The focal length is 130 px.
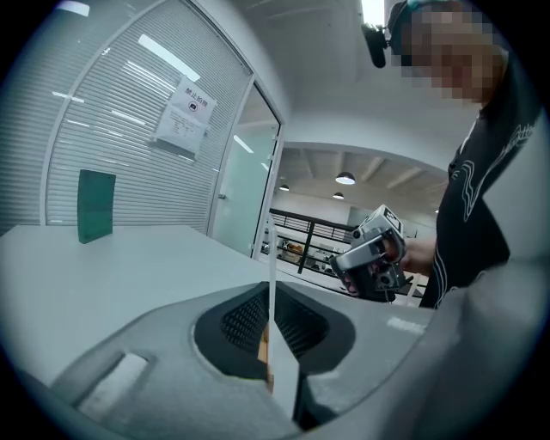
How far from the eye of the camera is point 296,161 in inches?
185.87

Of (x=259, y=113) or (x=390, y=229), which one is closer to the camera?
(x=390, y=229)

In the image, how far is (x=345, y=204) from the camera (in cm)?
520.3

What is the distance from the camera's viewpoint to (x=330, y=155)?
151.95 inches

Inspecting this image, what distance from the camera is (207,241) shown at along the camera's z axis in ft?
2.091

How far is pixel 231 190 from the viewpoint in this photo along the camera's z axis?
204.6 centimetres

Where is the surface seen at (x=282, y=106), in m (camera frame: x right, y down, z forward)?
(0.133, -1.678, 1.593)

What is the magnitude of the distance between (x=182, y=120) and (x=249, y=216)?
1.485 meters

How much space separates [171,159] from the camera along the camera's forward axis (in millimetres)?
647

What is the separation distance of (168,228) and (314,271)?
77.26 inches

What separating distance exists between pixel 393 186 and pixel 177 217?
683.3 cm

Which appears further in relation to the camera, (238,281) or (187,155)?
(187,155)

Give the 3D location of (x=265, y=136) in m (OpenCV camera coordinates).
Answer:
(-0.117, -1.295, 1.836)

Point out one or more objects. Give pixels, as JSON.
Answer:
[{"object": "card", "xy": [271, 284]}]

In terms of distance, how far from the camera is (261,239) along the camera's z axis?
199.9cm

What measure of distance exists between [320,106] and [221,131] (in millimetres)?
1894

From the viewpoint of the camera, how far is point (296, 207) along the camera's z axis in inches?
226.49

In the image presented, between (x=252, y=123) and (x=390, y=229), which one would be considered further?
(x=252, y=123)
